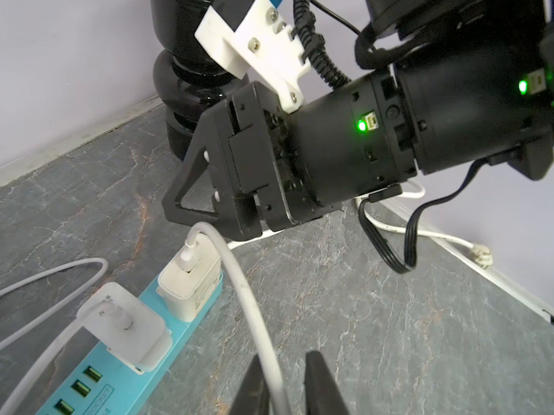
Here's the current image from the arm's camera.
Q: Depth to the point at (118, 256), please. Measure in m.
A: 0.271 m.
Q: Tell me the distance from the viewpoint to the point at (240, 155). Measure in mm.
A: 123 mm.
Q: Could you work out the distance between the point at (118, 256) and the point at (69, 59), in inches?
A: 8.9 in.
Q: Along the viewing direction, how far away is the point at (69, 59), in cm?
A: 31.5 cm.
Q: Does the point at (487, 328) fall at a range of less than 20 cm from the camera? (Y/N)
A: N.
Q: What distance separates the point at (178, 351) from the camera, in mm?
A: 228 mm.
